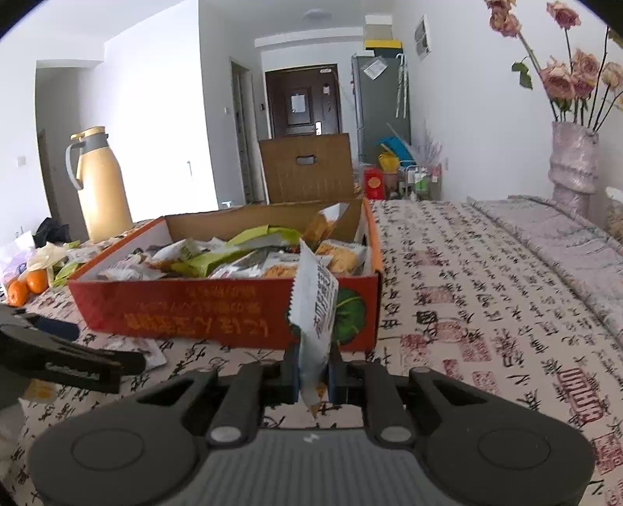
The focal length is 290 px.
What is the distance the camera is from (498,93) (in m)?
0.822

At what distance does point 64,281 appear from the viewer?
397mm

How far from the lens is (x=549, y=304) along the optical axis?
242 mm

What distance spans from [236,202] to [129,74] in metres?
2.100

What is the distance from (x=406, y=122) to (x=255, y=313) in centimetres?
306.1

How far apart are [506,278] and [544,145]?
73.2 centimetres

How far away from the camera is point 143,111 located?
229.0 cm

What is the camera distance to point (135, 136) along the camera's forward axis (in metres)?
2.430

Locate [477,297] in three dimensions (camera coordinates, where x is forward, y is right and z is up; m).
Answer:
(0.274, 0.176, -0.018)

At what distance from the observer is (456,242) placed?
0.410m

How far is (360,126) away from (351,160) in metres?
1.897

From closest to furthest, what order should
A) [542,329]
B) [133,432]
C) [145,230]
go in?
[133,432] → [542,329] → [145,230]

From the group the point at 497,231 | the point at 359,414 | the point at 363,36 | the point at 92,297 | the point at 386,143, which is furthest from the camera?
the point at 363,36

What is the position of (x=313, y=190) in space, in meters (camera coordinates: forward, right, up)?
(1.187, 0.001, 0.382)

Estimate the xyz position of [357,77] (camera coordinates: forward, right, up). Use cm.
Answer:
(241.0, 45.7, 208.4)

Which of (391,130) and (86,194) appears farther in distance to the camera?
(391,130)

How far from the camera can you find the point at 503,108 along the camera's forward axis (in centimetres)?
82.4

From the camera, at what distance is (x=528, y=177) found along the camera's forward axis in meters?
0.770

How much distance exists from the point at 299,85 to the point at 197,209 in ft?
9.232

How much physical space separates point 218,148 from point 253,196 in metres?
1.159

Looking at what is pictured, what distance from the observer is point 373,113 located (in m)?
2.591

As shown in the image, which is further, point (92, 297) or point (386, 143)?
point (386, 143)
